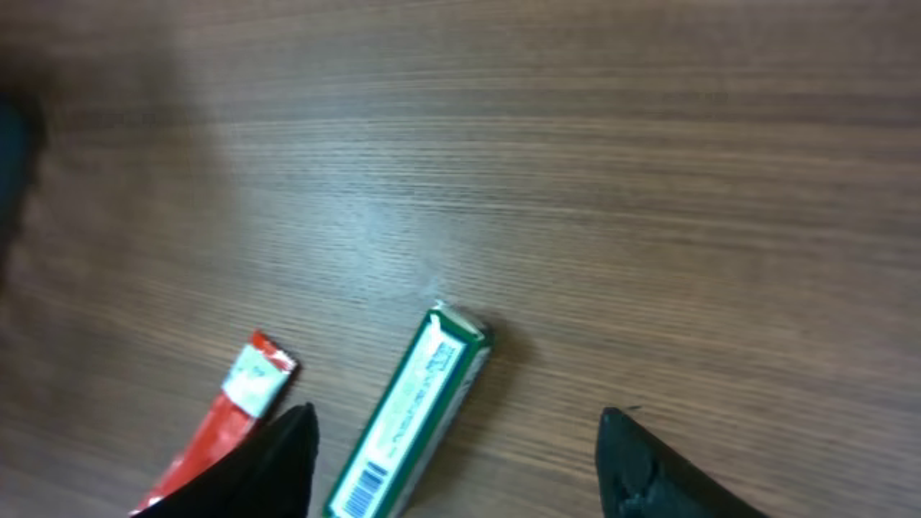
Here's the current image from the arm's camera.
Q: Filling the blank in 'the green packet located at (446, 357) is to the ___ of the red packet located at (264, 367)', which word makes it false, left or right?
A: left
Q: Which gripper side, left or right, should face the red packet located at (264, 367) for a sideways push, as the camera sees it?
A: left
